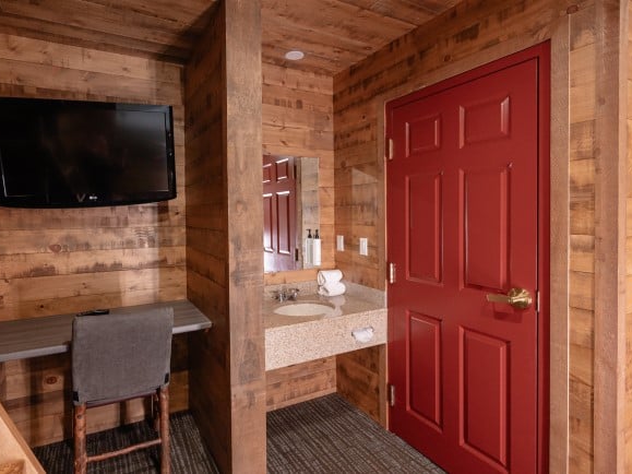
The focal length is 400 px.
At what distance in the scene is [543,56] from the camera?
68.0 inches

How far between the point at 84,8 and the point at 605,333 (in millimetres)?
2592

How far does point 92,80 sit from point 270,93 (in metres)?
1.10

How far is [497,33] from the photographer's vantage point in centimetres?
189

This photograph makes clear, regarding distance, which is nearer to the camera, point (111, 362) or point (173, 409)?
point (111, 362)

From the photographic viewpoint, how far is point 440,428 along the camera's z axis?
2.25 m

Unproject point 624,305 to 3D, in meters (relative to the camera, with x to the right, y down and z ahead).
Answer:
(1.12, 0.25, 1.58)

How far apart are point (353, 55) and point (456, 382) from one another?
2009 millimetres

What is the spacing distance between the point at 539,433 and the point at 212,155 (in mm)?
1938

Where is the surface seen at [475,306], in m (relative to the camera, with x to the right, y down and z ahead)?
(0.76, 0.34, 2.04)

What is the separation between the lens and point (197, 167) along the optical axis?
7.49 ft

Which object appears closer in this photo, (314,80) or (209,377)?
(209,377)

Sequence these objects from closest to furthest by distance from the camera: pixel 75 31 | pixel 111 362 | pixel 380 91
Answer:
pixel 111 362 < pixel 75 31 < pixel 380 91

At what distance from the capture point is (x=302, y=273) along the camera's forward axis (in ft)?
9.50

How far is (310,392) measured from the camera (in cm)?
297

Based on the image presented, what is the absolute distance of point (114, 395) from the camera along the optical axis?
5.73 ft

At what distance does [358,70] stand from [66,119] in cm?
178

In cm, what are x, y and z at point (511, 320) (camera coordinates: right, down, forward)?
(86, 37, 189)

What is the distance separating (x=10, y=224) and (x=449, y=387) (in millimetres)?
2516

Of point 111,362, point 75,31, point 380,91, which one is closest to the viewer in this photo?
point 111,362

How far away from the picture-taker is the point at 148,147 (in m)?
2.14

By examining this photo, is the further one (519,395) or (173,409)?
(173,409)

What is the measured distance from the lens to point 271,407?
2791mm
